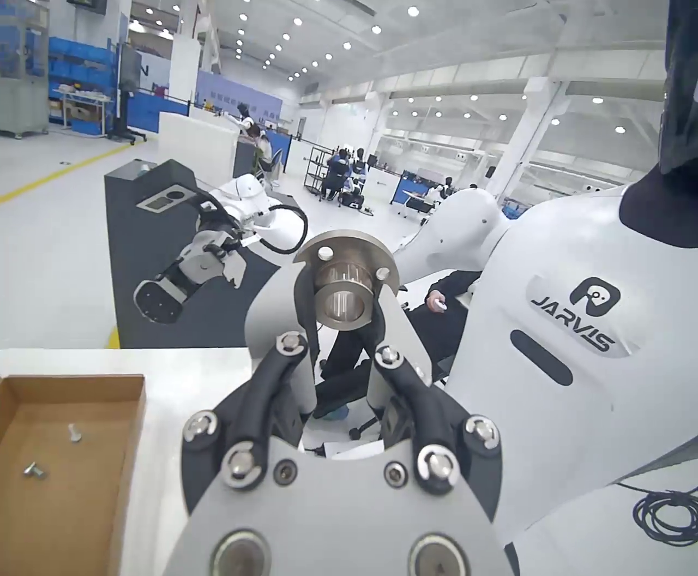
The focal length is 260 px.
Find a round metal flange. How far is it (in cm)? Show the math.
Position in the image: (340, 253)
Edge pixels: (333, 231), (368, 324)
Size in the image = sqrt((368 - 333)^2 + (324 - 231)^2) = 99 px
Real size: about 5.2 cm
Distance from the camera = focal length * real size / size in the image = 260 * 5.2 / 99 = 13.7 cm
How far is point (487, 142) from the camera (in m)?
5.941
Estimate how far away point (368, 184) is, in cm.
689.3
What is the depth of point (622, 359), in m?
0.189
